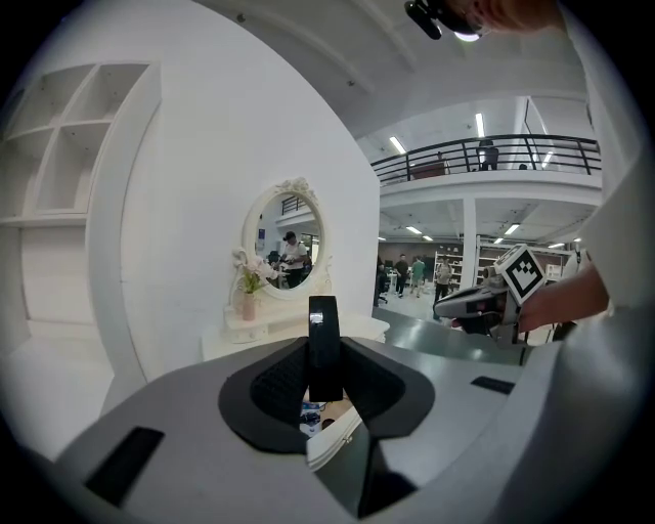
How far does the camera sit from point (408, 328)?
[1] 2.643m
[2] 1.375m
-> 1
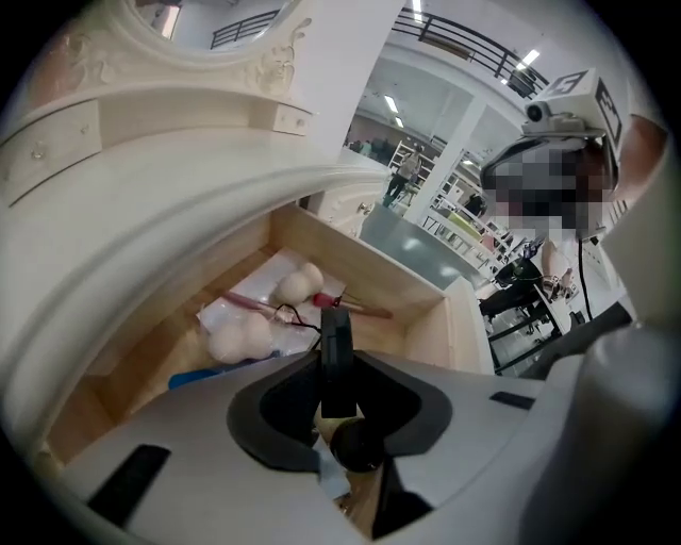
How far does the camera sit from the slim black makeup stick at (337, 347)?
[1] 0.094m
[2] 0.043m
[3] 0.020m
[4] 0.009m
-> 1
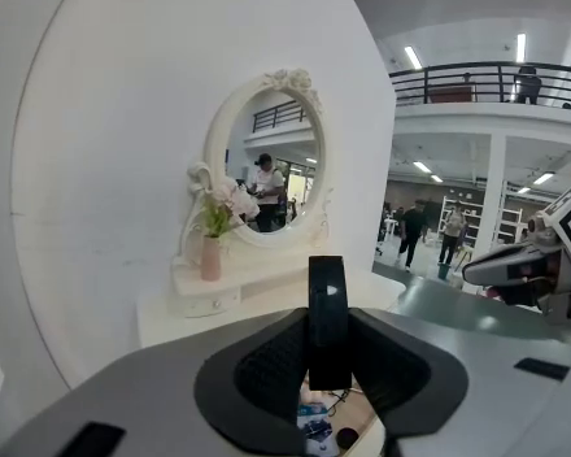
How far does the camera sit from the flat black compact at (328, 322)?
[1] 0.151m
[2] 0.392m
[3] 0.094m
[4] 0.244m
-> 3
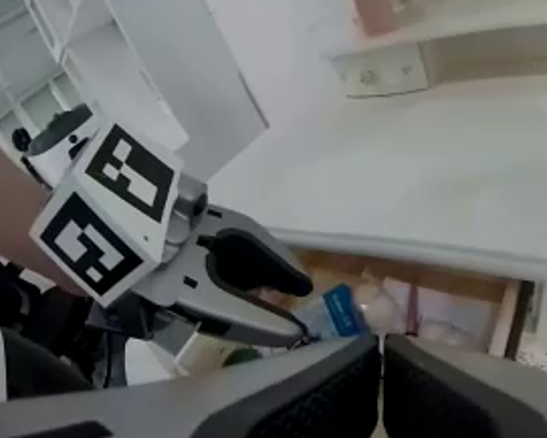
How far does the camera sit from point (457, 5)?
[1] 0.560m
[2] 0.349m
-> 2
